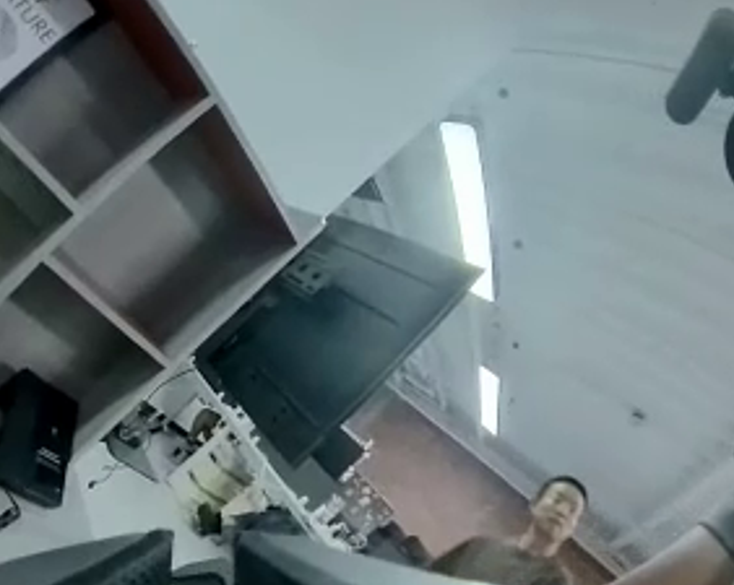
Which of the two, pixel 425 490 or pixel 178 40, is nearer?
pixel 178 40

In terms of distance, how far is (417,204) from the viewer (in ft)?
9.937

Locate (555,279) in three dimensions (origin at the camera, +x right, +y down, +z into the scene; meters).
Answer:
(1.253, -0.101, 2.747)

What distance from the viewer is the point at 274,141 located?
2.146 ft

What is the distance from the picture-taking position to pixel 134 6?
0.358 meters

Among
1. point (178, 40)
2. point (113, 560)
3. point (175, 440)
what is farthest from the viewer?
point (175, 440)

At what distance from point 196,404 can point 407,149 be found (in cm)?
308.7

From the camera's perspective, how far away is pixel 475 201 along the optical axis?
2.091m

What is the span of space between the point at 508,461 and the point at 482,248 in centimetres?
348.2

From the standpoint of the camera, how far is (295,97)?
0.653m

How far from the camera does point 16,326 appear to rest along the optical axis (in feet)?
1.376

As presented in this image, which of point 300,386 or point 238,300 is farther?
point 300,386

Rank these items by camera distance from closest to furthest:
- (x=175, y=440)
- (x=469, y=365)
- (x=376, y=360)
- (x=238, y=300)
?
(x=238, y=300), (x=376, y=360), (x=175, y=440), (x=469, y=365)

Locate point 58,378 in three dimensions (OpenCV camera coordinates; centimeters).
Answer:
(-49.1, 13.5, 49.2)

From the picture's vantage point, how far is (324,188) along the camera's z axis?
77.4cm

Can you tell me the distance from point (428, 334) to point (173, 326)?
2.143 ft

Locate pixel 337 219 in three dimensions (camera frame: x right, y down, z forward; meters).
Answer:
(-0.097, -0.255, 1.407)

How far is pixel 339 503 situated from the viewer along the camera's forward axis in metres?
2.293

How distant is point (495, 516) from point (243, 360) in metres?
4.461

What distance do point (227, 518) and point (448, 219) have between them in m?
2.741

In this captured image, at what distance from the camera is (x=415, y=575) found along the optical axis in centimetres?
7.7

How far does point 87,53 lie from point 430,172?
247.2 centimetres

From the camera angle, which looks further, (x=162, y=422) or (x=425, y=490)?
(x=425, y=490)
